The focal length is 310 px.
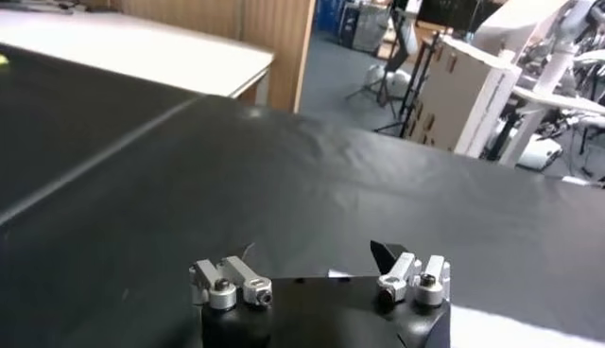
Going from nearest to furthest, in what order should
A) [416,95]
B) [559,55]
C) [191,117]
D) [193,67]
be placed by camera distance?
[191,117] < [193,67] < [559,55] < [416,95]

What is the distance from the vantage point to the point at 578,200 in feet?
1.74

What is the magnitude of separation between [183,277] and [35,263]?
12.1 centimetres

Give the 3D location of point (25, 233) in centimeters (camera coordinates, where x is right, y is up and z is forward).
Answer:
(-25.4, -5.3, 28.1)

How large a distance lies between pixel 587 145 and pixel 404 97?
2.14m

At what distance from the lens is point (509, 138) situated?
253.0 cm

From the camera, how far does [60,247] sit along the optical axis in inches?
10.83

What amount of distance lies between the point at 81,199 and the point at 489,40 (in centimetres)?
280.1

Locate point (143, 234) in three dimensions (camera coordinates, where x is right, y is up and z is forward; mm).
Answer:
(-157, -59, 303)

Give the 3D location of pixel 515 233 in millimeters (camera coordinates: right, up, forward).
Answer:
(291, -79, 420)

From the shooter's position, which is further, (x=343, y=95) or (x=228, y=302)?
(x=343, y=95)

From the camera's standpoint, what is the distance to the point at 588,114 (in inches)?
73.14

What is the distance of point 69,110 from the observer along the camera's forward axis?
0.48 meters

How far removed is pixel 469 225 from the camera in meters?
0.42

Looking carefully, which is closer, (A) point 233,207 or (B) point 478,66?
(A) point 233,207

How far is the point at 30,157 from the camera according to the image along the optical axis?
1.219 feet

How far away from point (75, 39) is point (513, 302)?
108.4 centimetres

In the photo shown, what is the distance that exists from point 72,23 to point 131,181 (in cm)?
91.3

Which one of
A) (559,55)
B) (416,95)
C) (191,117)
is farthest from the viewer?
(416,95)

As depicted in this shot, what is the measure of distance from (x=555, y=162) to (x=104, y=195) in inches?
142.05

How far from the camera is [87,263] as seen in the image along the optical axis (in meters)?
0.27

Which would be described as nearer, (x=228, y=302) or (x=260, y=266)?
(x=228, y=302)

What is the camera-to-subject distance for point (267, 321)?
140 millimetres
